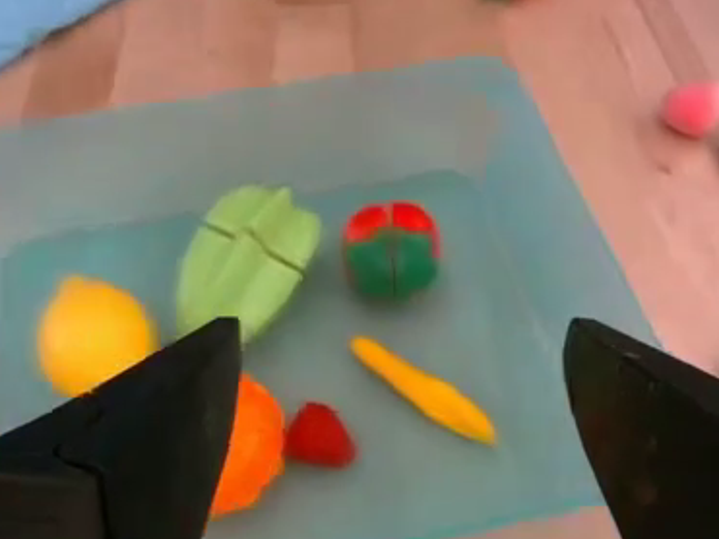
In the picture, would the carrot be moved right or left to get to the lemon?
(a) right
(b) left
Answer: (b) left
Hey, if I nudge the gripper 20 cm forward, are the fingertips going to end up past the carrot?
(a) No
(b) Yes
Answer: (b) Yes
